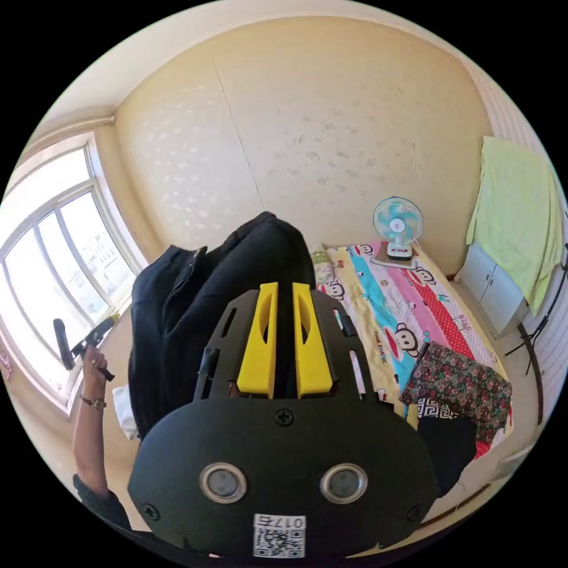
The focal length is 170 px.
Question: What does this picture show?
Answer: A fisheye view of a bedroom shows a black gripper with yellow jaws in front of dark clothing, with a bed, a window and a person's raised arm around it.

Question: What's the as-the-crow-flies distance from the point at 302,194 to the colourful cartoon sheet located at 385,308? (Unit: meters)
Answer: Approx. 1.24 metres.

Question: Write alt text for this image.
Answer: A gripper with yellow jaws faces a black garment in a bright bedroom.

Question: Is the point at 302,194 in front of the small fan located at 398,227, as seen from the camera?
Answer: No.

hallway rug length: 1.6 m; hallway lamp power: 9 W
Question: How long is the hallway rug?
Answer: 1.6 m

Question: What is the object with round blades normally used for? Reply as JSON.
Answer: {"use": "moving air to cool people or a room"}

Question: I want to know how far the small fan located at 398,227 is from the point at 177,210. (Unit: meters)
Answer: Approx. 2.33 metres.

